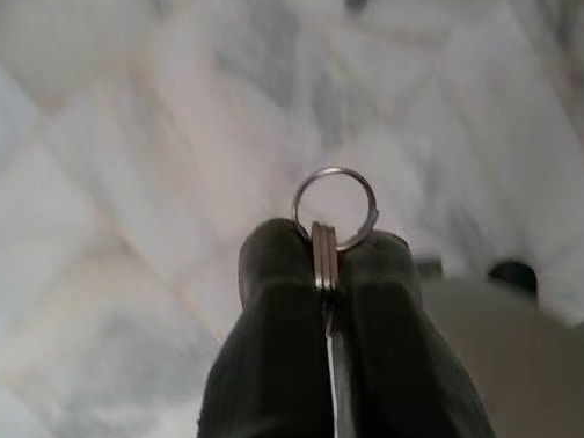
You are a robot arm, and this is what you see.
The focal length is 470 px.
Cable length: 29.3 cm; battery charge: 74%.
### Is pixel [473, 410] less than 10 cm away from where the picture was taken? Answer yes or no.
yes

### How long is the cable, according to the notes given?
The cable is 29.3 cm long.

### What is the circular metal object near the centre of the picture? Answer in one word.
ring

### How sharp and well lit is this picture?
It is rather soft and grainy, with dim lighting that leaves the foreground dark.

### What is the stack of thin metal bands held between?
the two dark gripper fingers

